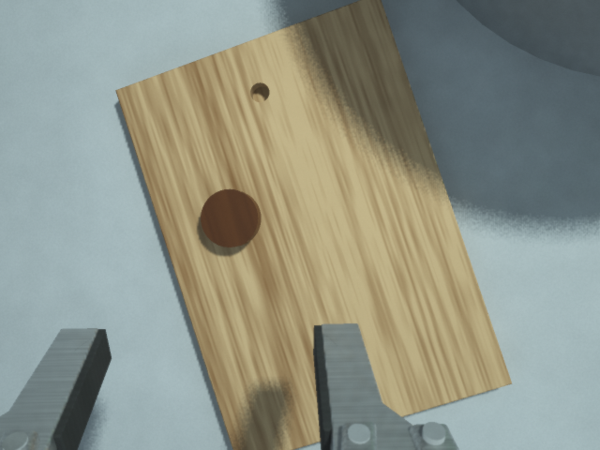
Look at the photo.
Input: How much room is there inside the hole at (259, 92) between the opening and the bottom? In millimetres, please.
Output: 6 mm
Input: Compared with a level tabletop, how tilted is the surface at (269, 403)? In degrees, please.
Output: 0°
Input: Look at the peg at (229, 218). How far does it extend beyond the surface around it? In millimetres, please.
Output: 7 mm
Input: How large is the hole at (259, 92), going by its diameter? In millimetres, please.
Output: 7 mm
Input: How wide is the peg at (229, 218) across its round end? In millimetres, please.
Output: 21 mm
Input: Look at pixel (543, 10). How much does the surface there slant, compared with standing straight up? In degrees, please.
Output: 2°
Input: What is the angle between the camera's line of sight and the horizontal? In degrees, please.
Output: 85°
